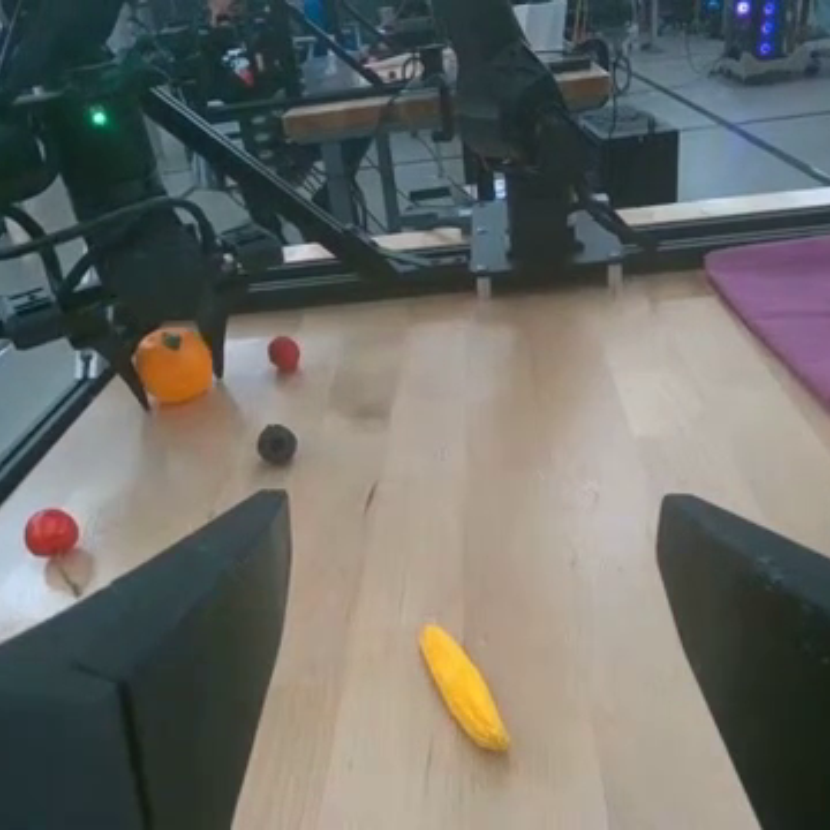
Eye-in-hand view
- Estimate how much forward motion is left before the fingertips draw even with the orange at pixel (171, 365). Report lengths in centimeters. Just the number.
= 39.6
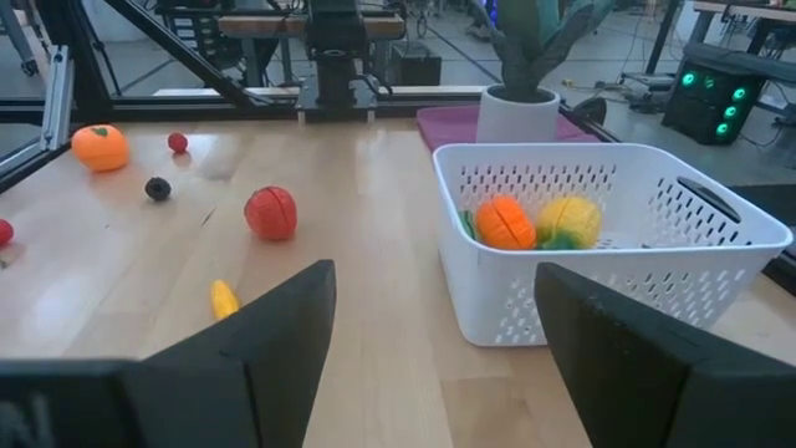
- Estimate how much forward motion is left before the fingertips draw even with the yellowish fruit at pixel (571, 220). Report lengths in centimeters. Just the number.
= 20.2
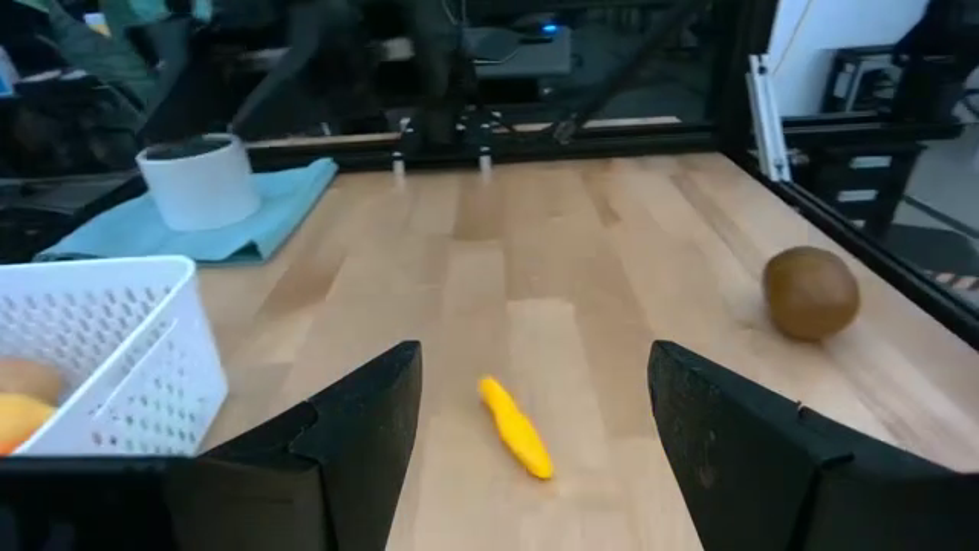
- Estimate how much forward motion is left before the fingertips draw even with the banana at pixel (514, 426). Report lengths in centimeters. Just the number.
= 11.4
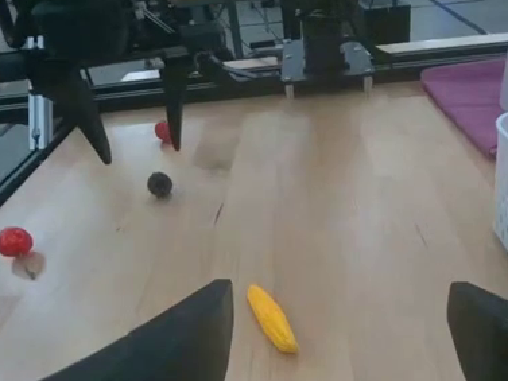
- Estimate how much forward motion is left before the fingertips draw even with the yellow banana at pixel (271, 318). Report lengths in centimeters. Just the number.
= 13.9
